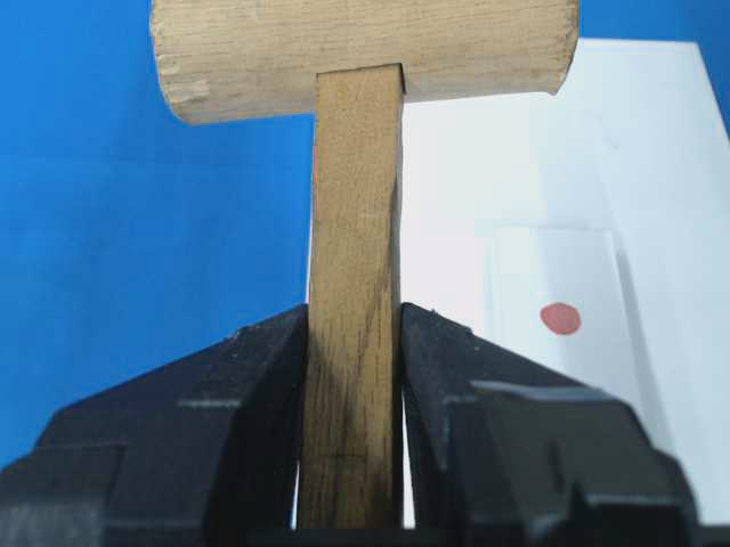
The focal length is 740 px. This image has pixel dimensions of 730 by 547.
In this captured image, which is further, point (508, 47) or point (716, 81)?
point (716, 81)

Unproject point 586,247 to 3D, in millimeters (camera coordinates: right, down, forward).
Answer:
(105, -17, 343)

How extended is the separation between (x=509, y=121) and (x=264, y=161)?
0.134 metres

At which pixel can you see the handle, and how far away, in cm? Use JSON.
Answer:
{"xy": [355, 205], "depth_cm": 13.9}

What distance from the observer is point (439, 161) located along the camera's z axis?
386mm

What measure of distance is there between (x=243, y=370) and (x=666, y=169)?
0.346 meters

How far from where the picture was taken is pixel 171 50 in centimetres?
15.4

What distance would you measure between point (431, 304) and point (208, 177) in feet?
0.442

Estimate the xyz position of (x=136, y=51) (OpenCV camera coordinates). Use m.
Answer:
(-0.130, -0.135, 0.431)

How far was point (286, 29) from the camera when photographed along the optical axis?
0.496ft

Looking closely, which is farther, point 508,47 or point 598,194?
point 598,194

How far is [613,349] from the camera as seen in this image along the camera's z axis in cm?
31.5

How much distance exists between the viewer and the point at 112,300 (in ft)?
1.120

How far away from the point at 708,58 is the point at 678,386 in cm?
21.6

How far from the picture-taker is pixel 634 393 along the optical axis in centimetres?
30.9

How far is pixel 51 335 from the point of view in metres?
0.332

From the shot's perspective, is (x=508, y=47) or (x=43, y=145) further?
(x=43, y=145)

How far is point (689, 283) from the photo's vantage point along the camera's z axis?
347 millimetres
